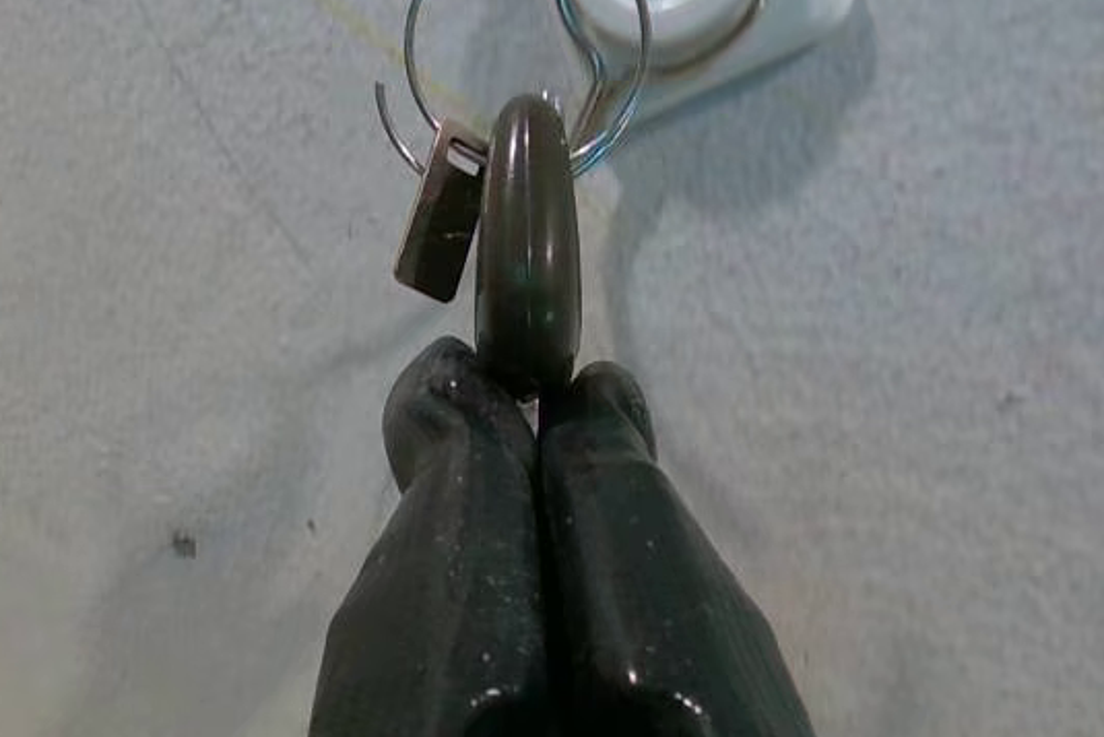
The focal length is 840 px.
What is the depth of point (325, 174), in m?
0.166
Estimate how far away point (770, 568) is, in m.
0.140
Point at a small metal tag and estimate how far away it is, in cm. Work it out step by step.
Position in the image: (444, 219)
Edges: (421, 292), (470, 133)
Apparent size = √((470 - 421)² + (292 - 133)²) = 166 px
Actual size ≈ 2.5 cm
Depth = focal length × actual size / apparent size = 840 × 2.5 / 166 = 12.7 cm
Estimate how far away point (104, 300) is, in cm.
20.4
